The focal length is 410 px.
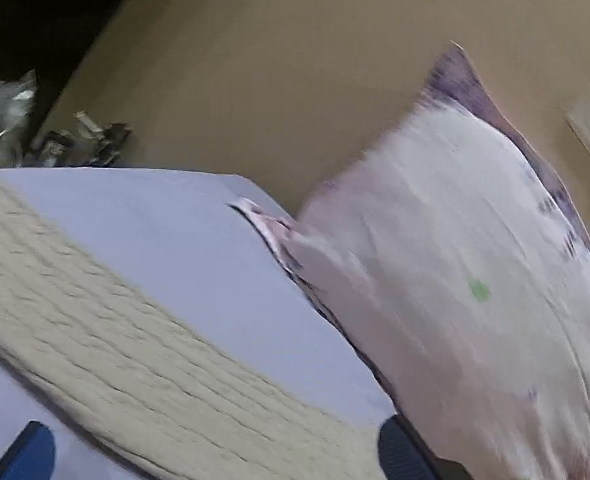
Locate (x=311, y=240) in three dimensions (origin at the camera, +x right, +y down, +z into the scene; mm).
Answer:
(18, 0, 423)

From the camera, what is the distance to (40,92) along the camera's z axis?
0.516m

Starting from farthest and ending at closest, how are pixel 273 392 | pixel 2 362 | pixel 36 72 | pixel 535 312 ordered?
1. pixel 36 72
2. pixel 535 312
3. pixel 273 392
4. pixel 2 362

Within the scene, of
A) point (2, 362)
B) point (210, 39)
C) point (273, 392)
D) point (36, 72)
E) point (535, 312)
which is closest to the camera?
point (2, 362)

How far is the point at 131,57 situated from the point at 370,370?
670 mm

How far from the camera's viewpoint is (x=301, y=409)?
0.245 meters

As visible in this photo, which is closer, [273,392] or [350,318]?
[273,392]

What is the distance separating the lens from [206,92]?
641 mm

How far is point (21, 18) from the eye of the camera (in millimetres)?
457

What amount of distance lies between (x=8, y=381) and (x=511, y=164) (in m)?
0.505

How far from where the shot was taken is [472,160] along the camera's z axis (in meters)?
0.435

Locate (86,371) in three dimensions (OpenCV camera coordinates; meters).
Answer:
(-0.083, 0.052, 0.142)

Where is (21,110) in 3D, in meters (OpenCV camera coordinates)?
(-0.402, -0.221, 0.502)

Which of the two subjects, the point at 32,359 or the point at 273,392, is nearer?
the point at 32,359

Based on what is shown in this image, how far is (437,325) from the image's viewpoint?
0.369 m

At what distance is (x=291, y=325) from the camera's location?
0.327 m

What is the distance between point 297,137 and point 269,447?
497 mm

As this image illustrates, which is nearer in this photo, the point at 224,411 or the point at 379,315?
the point at 224,411

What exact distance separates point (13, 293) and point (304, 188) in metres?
0.507

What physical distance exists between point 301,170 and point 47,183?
0.433 meters

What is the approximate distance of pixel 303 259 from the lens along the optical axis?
1.358 feet

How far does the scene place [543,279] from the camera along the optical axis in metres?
0.388

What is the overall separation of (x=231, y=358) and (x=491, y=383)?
27.7cm
